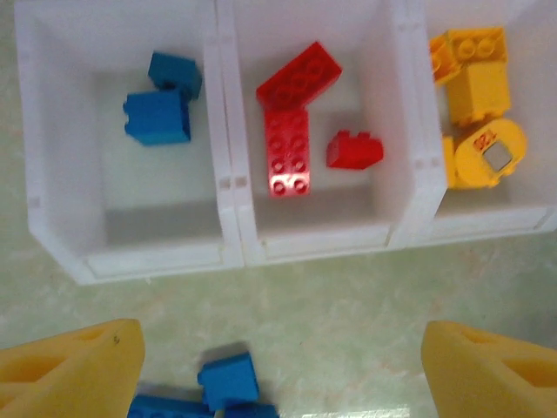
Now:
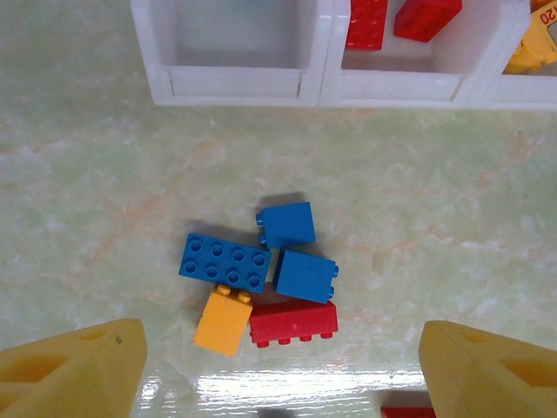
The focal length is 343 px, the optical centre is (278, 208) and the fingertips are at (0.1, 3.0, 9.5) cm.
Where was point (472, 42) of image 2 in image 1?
[398, 191]
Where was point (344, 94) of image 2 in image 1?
[268, 256]
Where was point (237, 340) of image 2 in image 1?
out of view
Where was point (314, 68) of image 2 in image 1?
[230, 244]
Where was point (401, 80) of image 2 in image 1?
[326, 238]
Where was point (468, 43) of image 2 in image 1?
[395, 191]
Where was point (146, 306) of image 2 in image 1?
out of view
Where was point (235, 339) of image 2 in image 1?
out of view
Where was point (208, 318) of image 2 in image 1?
out of view
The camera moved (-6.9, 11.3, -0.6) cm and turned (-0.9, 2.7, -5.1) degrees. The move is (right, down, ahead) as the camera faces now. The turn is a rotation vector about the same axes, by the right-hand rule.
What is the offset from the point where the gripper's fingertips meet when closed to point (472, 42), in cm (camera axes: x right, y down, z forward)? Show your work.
Match in image 1: (398, 191)
Lens distortion: small
With the camera's turn undone = (398, 191) rotated by (0.9, -2.7, 5.1) degrees = (381, 196)
Shift in y = 196 - 42 = 154 px
Pixels from centre = 196 - 208 = -12 px
Depth = (focal length × move down - pixels from centre × move ahead) / shift = (343 × 11.3 - (-12) × (-0.6)) / 154 = (3875.9 - 7.2) / 154 = 3868.7 / 154 = 25.1 cm
Right of the camera ≈ 14.4 cm
Down from the camera ≈ -12.3 cm
From the fingertips = (right, down, depth) - fingertips = (14.4, -12.3, 25.1) - (0.1, 3.0, 9.5) = (14.3, -15.3, 15.6) cm
Between the fingers? no
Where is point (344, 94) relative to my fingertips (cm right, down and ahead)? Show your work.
Match in image 1: (268, 256)
Lens distortion: small
With the camera's turn undone = (268, 256) rotated by (0.9, -2.7, 5.1) degrees = (248, 249)
Shift in y = 249 - 94 = 155 px
Pixels from centre = 249 - 208 = 41 px
Depth = (focal length × move down - pixels from centre × move ahead) / shift = (343 × 11.3 - 41 × (-0.6)) / 155 = (3875.9 - (-24.6)) / 155 = 3900.5 / 155 = 25.2 cm
Right of the camera = (x - centre x) × depth / focal length = (344 - 278) × 25.2 / 343 = 4.8 cm
Down from the camera = (y - centre y) × depth / focal length = (94 - 208) × 25.2 / 343 = -8.4 cm
From the fingertips = (right, down, depth) - fingertips = (4.8, -8.4, 25.2) - (0.1, 3.0, 9.5) = (4.7, -11.4, 15.7) cm
Between the fingers? no
